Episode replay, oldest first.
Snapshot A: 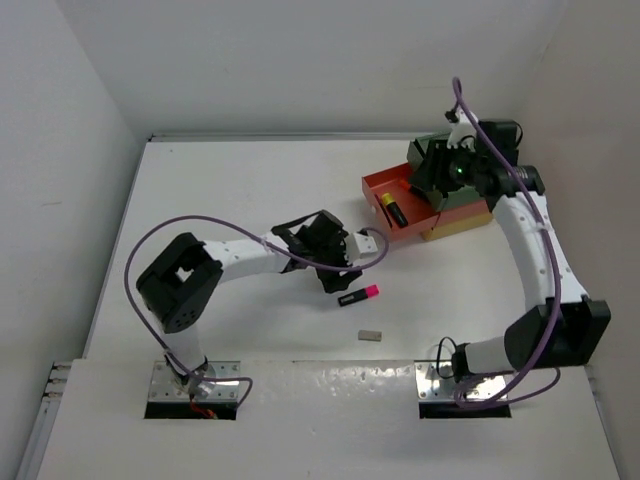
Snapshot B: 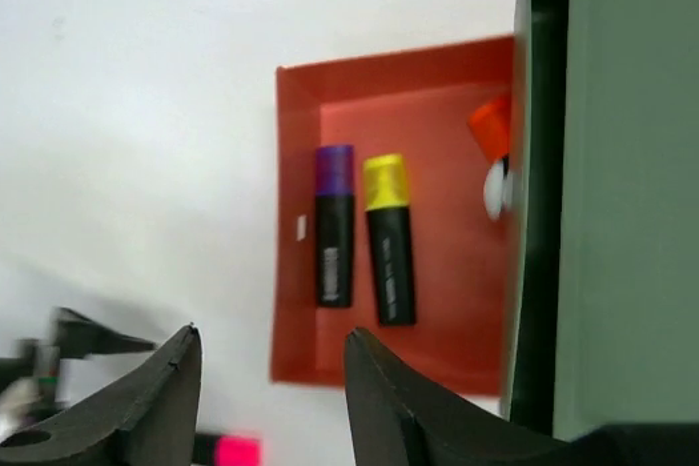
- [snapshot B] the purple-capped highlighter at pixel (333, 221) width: 0.024 m.
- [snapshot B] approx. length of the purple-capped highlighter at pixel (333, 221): 0.103 m.
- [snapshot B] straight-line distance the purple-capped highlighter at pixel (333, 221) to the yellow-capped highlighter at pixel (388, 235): 0.036 m.
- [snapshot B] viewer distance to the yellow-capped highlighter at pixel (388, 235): 0.318 m.
